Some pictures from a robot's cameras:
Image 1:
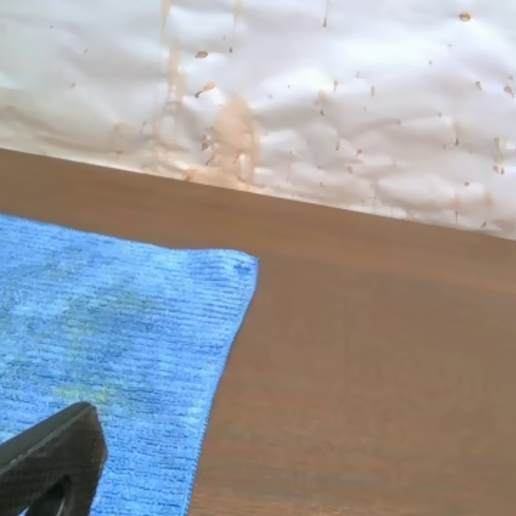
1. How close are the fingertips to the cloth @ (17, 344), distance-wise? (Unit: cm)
30.4
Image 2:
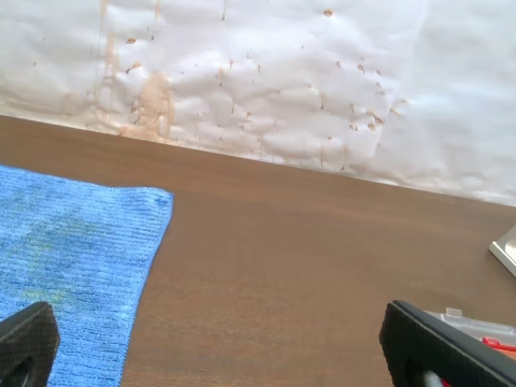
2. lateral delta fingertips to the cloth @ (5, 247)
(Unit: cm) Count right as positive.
-21.3
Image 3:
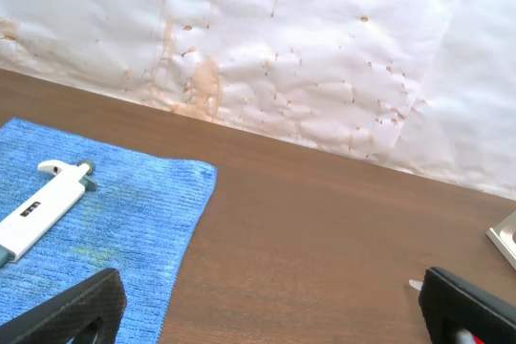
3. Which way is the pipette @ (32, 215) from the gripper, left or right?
left
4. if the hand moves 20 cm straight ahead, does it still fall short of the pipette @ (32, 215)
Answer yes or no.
No.
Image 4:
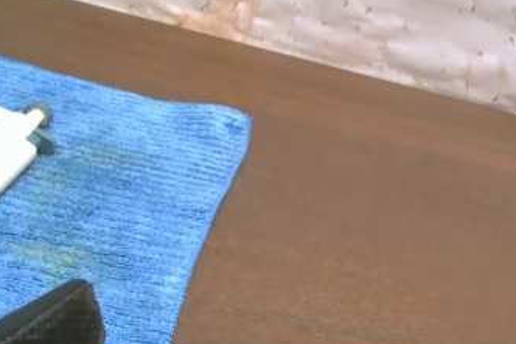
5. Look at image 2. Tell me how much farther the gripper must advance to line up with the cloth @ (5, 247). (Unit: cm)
19.3
